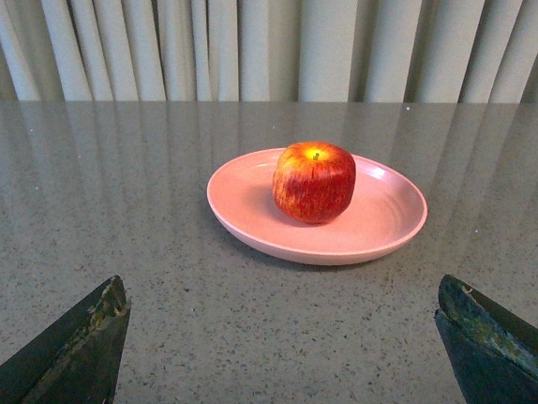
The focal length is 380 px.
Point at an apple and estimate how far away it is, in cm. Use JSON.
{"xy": [313, 182], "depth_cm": 29.5}
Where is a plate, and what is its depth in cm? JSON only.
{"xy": [383, 226], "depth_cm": 32.9}
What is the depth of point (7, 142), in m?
0.534
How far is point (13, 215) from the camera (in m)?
0.356
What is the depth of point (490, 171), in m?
0.457
